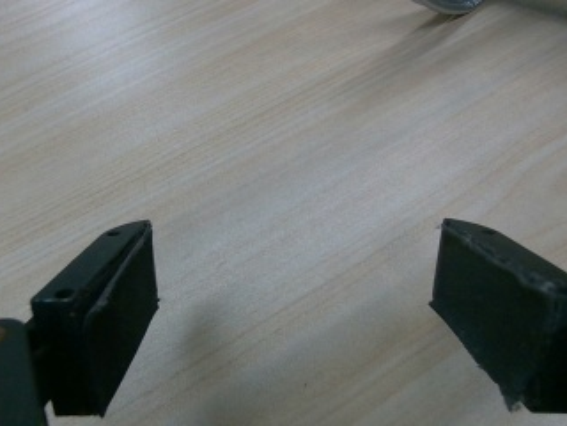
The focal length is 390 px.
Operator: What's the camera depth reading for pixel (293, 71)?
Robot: 16.7 cm.
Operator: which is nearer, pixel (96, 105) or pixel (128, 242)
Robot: Pixel (128, 242).
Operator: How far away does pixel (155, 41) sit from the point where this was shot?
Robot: 17.8 cm.
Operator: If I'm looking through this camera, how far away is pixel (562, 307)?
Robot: 6.2 cm.
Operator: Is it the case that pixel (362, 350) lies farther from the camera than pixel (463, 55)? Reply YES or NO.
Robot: NO.
